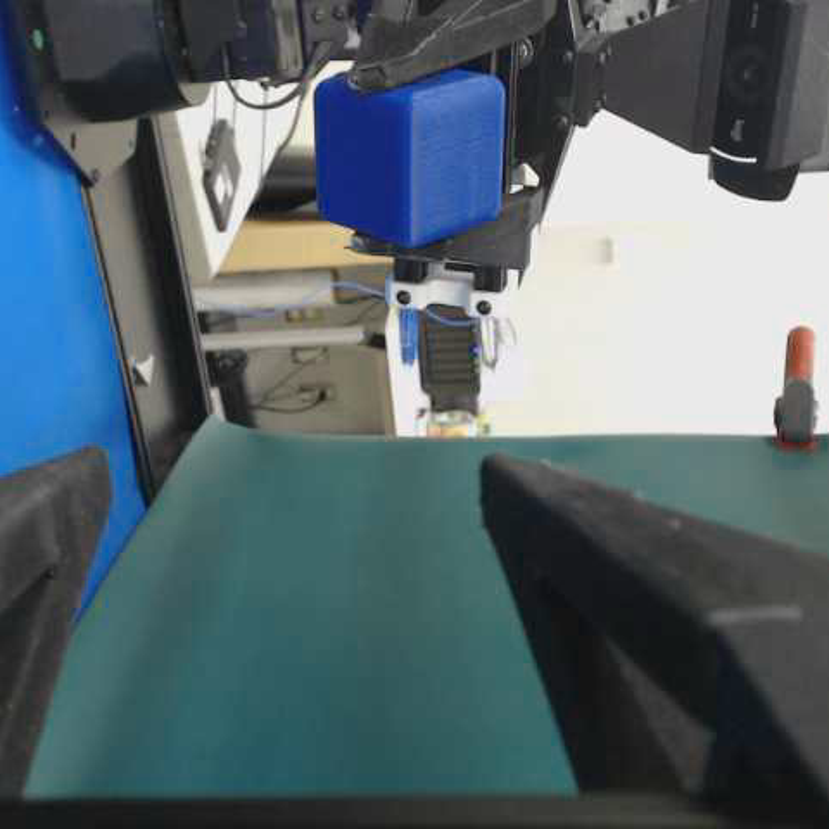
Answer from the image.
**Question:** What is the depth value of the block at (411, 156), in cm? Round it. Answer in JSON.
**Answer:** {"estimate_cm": 30}

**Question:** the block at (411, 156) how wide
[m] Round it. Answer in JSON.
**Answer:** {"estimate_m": 0.05}

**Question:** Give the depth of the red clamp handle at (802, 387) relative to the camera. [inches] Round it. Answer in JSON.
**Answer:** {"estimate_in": 37}

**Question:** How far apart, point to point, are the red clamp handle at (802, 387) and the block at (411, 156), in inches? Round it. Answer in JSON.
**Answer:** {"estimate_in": 30}

